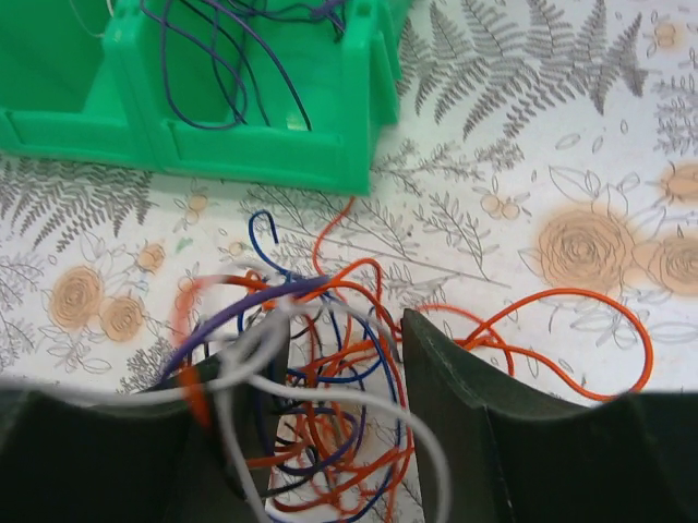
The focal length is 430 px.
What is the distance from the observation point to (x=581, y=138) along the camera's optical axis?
21.1cm

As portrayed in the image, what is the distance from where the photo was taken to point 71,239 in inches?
11.01

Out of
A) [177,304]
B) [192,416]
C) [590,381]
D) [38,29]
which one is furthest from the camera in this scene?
[38,29]

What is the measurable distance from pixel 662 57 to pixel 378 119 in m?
0.144

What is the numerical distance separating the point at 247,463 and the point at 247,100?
0.232 meters

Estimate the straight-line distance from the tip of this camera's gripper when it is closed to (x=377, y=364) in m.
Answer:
0.065

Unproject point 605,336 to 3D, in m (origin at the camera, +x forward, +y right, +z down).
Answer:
(0.186, 0.112, 0.031)

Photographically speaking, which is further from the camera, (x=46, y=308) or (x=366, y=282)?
(x=46, y=308)

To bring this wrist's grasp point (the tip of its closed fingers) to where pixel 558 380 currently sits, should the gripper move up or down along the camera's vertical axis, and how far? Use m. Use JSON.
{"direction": "down", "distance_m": 0.031}

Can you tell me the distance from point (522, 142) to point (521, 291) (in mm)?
78

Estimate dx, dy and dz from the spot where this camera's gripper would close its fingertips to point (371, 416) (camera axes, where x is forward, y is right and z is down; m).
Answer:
(0.053, 0.012, 0.052)

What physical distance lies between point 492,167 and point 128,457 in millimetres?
210

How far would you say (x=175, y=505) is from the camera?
0.197 ft

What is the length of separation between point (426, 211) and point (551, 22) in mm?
128

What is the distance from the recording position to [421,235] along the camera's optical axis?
0.219 meters

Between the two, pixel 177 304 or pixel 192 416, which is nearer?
pixel 192 416

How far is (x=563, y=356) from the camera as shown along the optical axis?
18.8 centimetres

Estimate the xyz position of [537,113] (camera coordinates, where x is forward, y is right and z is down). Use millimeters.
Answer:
(221, 97, -79)

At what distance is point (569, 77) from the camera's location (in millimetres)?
221

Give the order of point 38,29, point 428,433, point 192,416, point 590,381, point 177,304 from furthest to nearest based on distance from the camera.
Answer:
1. point 38,29
2. point 177,304
3. point 590,381
4. point 428,433
5. point 192,416

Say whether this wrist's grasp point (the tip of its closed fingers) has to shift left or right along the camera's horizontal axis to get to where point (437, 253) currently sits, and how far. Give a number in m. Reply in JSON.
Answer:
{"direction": "right", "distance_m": 0.046}

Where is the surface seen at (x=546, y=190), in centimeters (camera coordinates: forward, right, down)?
(20.9, 9.7, -3.7)

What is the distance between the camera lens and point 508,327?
197 mm

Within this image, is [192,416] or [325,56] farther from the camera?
[325,56]

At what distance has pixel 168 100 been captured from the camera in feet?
0.645

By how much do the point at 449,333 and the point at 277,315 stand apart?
3.83 inches

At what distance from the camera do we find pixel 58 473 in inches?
1.47
